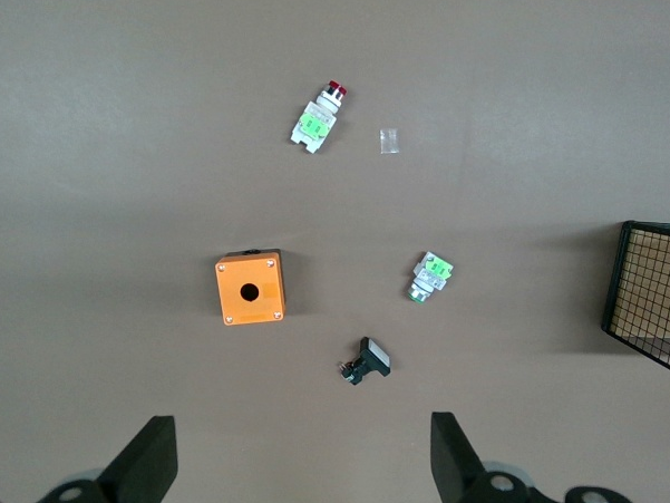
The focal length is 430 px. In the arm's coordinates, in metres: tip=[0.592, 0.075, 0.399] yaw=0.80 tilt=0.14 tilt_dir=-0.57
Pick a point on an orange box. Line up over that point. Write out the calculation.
Orange box: at (250, 288)
Going straight down, the gripper lands at: (316, 236)
Offset right in the image ≈ -0.079 m
Offset up in the image ≈ -0.050 m
Image right, in the arm's axes = (cos(yaw), sin(yaw)) = (cos(0.80), sin(0.80)) = (0.697, 0.717)
Image up, in the arm's axes = (-sin(yaw), cos(yaw)) = (-0.717, 0.697)
Move = offset right × image right + offset up × image up = -0.079 × (0.697, 0.717) + (-0.050) × (-0.717, 0.697) = (-0.019, -0.091) m
New position = tip + move = (0.592, 0.075) + (-0.019, -0.091) = (0.573, -0.016) m
Distance to move = √((-0.019)² + (-0.091)²) = 0.093 m
Lined up already (within 0.02 m)? 0.093 ≥ 0.02, so no
